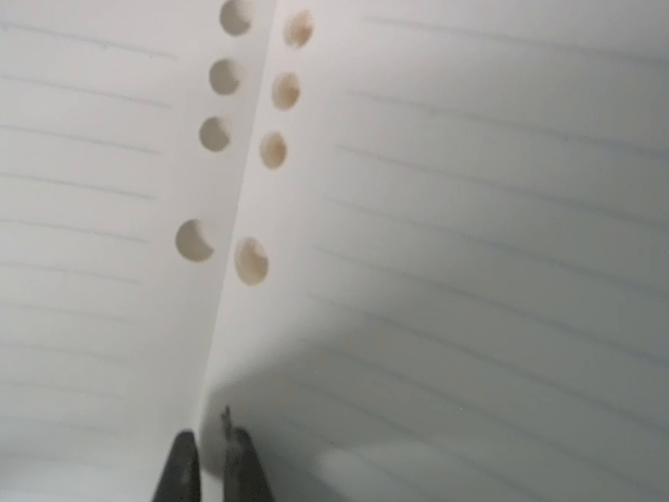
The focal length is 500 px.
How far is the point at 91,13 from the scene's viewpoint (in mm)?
72

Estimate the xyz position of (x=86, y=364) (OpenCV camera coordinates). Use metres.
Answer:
(-0.050, 0.022, 0.096)

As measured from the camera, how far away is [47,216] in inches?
3.18

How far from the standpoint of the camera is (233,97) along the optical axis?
0.281 feet

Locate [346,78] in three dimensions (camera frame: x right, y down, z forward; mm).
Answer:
(2, -26, 81)

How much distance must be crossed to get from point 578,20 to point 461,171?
0.02m

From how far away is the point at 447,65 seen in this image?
0.08 meters

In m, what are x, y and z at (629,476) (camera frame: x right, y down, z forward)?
(0.038, 0.028, 0.086)

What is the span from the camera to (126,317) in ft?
0.31

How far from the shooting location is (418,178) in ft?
0.27

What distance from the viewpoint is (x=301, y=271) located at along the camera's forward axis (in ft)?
0.30

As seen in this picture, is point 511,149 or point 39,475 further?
point 39,475

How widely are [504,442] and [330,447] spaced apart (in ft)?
0.09

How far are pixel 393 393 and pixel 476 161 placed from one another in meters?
0.04

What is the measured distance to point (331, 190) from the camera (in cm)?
8.6

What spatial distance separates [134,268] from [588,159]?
7.4 centimetres

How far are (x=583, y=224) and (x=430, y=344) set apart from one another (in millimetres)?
27

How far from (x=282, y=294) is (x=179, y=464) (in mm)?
31

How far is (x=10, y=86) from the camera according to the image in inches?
2.73

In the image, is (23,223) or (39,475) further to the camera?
(39,475)
